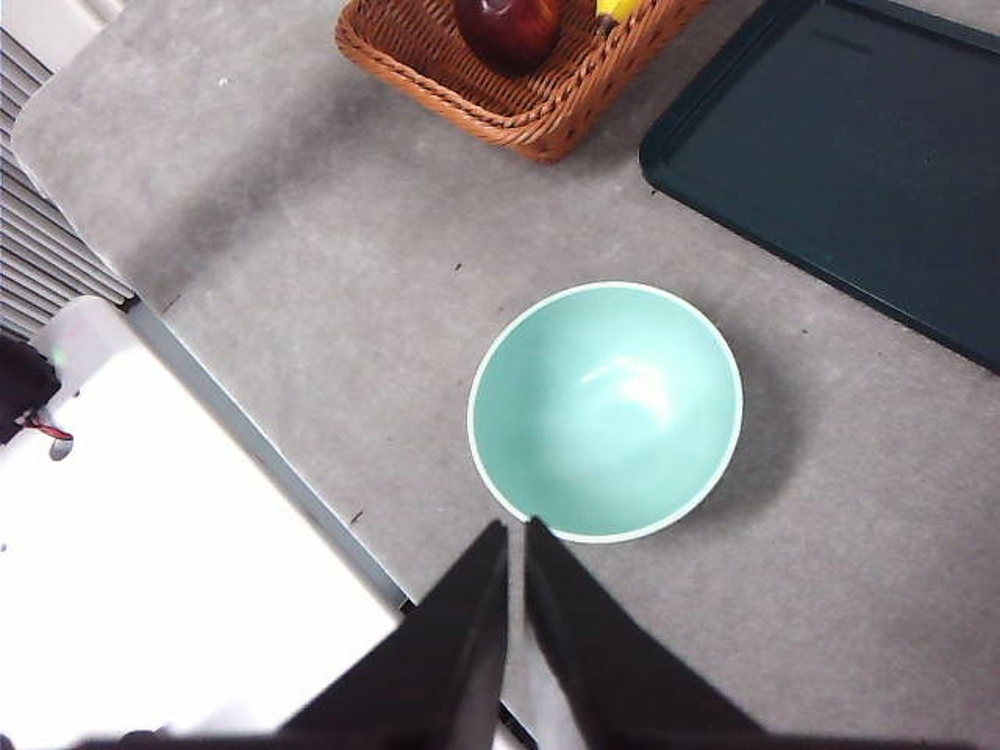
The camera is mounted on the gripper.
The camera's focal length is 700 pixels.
Prompt: Wider than 20 centimeters? I mean the teal bowl @ (608, 410).
Response: No

Prompt: Tell me the distance from the viewpoint to the dark red fruit @ (508, 25). Reply in plain English.
Response: From the lens, the dark red fruit @ (508, 25) is about 42.0 centimeters away.

Prompt: From where this photo was taken, how far away is the tray @ (852, 149)? Reply in plain English.
Response: The range from the camera to the tray @ (852, 149) is 37.3 centimeters.

Prompt: Which is the closer of the two, the teal bowl @ (608, 410) or the basket @ (471, 80)? Reply in plain English.
Response: When the teal bowl @ (608, 410) and the basket @ (471, 80) are compared by distance to the camera, the closer is the teal bowl.

